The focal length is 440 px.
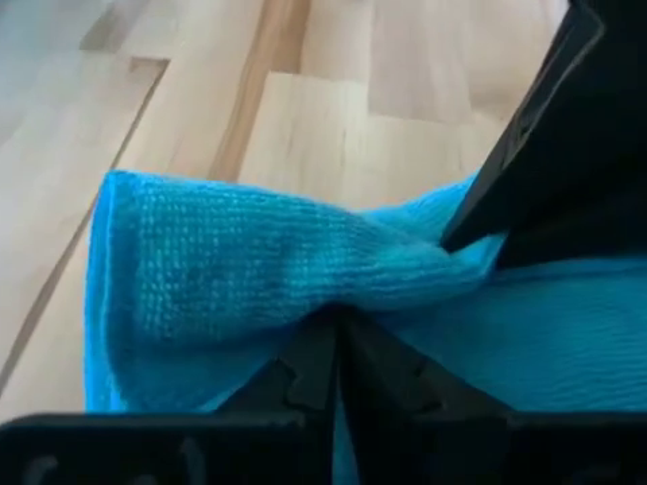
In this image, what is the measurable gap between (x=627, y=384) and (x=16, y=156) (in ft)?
0.659

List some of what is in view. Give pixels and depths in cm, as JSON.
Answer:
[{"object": "turquoise towel", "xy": [325, 291], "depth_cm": 9.5}]

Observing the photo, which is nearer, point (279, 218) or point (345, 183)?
point (279, 218)

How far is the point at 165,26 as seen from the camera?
0.201 m

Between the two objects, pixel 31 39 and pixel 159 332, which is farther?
pixel 31 39

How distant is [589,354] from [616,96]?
73 mm

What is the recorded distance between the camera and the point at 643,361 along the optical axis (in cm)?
12.1

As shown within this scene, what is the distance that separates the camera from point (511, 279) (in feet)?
0.429

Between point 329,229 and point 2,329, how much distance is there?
0.093 m

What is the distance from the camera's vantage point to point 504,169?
98 millimetres

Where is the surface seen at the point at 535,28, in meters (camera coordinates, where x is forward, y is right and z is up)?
(0.225, 0.106, 0.107)

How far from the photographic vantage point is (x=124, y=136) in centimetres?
15.7

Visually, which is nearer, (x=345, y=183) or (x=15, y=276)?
(x=15, y=276)

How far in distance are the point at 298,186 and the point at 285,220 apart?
0.192 feet

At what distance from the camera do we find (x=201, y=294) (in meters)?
0.087

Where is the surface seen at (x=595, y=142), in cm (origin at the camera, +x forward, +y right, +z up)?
(8.4, 5.0, 1.9)

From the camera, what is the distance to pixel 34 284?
4.70 inches

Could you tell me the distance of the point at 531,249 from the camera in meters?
0.109
